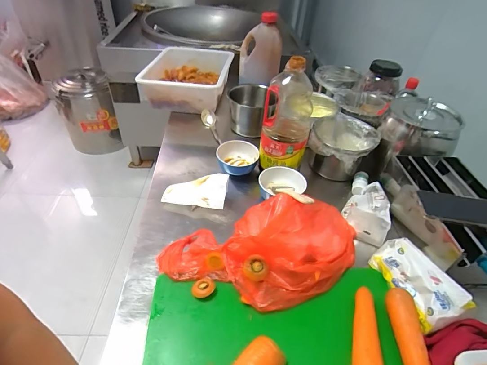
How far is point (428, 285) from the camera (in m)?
0.470
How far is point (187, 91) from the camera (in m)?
1.004
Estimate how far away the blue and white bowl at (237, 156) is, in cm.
75.3
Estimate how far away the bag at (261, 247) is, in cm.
54.0
